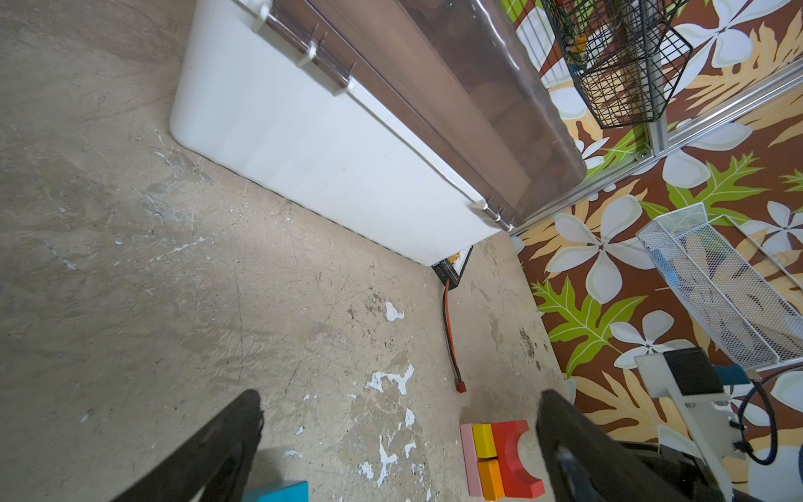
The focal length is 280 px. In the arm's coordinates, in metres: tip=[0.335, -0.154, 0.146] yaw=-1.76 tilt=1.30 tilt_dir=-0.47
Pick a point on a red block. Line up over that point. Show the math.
Red block: pixel (522, 487)
Spot straight below the gripper: (233, 456)
Offset right in the image ≈ 0.256 m
Offset up in the image ≈ -0.007 m
Image right, in the arm's axes = (cos(yaw), sin(yaw)) = (cos(-1.76), sin(-1.76)) = (-0.188, -0.982)
Image up, in the arm's axes = (-sin(yaw), cos(yaw)) = (0.982, -0.188)
Move = offset right · image right + offset up · image up = 0.256 · (-0.188, -0.982) + (-0.007) · (0.982, -0.188) = (-0.055, -0.250) m
New position = tip + move = (0.335, -0.154) + (-0.055, -0.250) = (0.280, -0.404) m
Length of the move = √((-0.055)² + (-0.250)²) = 0.256 m
Lined up to begin with (within 0.02 m)? 0.256 ≥ 0.02, so no
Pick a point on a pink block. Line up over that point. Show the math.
Pink block: pixel (466, 434)
Spot straight below the gripper: (233, 456)
Offset right in the image ≈ 0.234 m
Offset up in the image ≈ 0.036 m
Image right, in the arm's axes = (cos(yaw), sin(yaw)) = (cos(-1.76), sin(-1.76)) = (-0.188, -0.982)
Image up, in the arm's axes = (-sin(yaw), cos(yaw)) = (0.982, -0.188)
Move = offset right · image right + offset up · image up = 0.234 · (-0.188, -0.982) + 0.036 · (0.982, -0.188) = (-0.009, -0.237) m
New position = tip + move = (0.335, -0.154) + (-0.009, -0.237) = (0.326, -0.391) m
Length of the move = √((-0.009)² + (-0.237)²) = 0.237 m
Lined up to begin with (within 0.02 m)? 0.237 ≥ 0.02, so no
